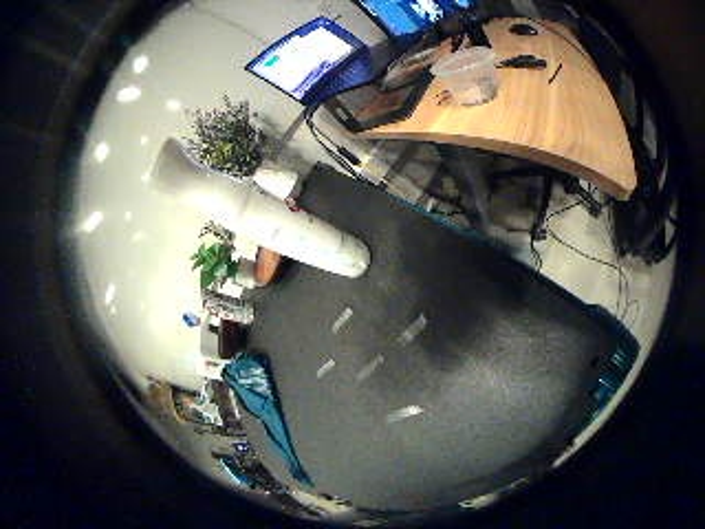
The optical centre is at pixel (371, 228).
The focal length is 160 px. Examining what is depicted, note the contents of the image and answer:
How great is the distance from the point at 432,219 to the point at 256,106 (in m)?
0.659

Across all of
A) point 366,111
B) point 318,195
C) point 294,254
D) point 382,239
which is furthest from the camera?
point 366,111

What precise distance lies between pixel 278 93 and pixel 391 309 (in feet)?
2.322

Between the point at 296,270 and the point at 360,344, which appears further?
the point at 296,270

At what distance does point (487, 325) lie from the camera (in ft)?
0.347

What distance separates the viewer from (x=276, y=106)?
1.463 ft

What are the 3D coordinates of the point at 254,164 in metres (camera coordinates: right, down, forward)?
(-0.355, -0.176, 0.398)

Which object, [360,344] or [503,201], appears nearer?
[360,344]

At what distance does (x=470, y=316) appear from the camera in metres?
0.117

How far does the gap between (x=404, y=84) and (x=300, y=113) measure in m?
0.380

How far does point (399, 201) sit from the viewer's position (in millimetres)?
223

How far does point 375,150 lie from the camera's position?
2.356ft

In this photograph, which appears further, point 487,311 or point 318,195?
point 318,195

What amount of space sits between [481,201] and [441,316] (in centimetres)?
54.9

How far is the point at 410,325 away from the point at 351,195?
0.240 meters

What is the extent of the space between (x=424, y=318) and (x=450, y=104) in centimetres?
35.7

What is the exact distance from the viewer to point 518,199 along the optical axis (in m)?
0.746

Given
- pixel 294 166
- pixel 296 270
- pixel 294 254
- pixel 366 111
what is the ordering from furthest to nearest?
pixel 294 166
pixel 366 111
pixel 296 270
pixel 294 254

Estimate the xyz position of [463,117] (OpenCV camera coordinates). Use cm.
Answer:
(14.7, -17.8, 22.4)

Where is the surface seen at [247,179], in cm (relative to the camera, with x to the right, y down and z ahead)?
(-46.2, -16.2, 49.1)

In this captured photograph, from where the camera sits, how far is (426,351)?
0.125 m

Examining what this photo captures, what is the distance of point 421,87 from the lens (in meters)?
0.335

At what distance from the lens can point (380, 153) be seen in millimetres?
733
